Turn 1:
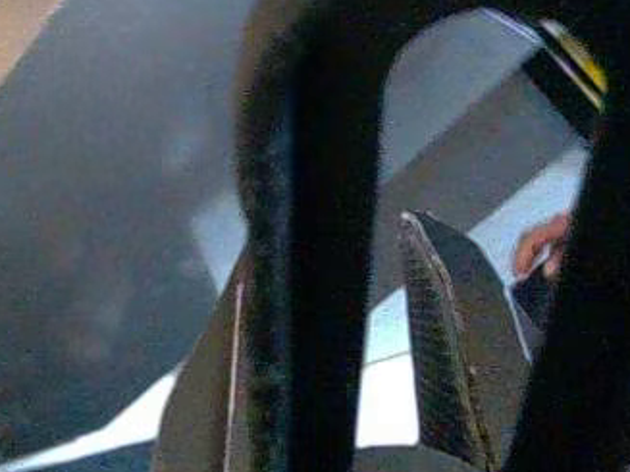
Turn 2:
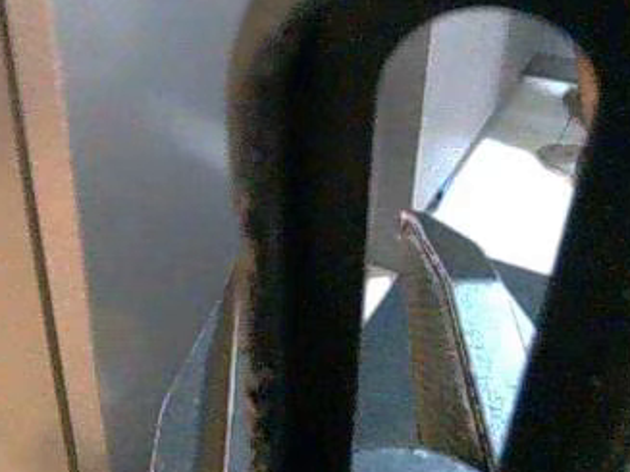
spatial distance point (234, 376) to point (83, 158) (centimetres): 61.1
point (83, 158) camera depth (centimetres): 65.3
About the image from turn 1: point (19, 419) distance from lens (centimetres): 88.9
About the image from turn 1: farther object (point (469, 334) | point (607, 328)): point (469, 334)
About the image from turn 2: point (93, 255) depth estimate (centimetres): 70.3
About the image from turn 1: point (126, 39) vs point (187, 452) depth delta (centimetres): 36.7
